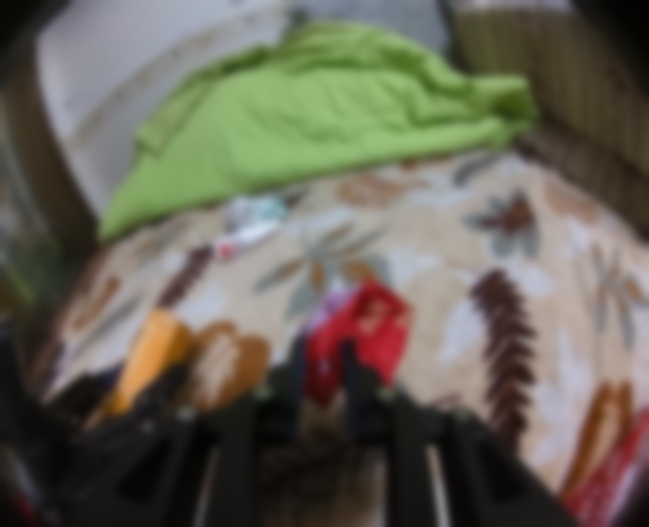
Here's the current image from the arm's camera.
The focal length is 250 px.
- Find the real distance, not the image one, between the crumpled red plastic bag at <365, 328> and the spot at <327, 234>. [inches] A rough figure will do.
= 9
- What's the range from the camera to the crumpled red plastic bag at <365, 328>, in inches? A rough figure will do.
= 5
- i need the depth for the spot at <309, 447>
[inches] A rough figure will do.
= 5
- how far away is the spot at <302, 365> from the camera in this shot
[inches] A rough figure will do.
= 4
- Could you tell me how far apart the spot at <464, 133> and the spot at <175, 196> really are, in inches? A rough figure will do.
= 26
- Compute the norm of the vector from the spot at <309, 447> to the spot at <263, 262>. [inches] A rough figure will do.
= 9
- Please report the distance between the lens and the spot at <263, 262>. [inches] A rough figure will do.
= 12
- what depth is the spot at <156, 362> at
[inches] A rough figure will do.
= 6
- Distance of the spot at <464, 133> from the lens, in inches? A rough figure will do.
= 16
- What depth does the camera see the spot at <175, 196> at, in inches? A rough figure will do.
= 19
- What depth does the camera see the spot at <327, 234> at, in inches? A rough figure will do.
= 13
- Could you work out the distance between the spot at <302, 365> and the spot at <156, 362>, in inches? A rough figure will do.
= 5
